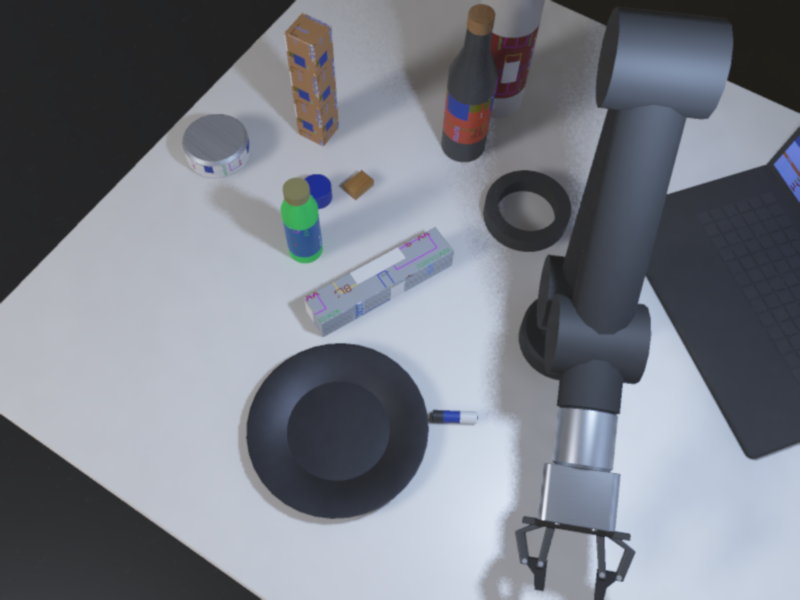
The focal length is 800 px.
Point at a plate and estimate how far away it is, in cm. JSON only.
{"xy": [337, 430], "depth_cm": 90.4}
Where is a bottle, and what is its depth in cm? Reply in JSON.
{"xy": [301, 221], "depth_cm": 92.0}
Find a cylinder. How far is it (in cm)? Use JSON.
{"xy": [320, 189], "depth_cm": 102.4}
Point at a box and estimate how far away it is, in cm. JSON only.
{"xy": [379, 281], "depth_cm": 95.3}
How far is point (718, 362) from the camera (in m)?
0.942
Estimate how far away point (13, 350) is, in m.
0.944
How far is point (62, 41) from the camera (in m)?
2.387
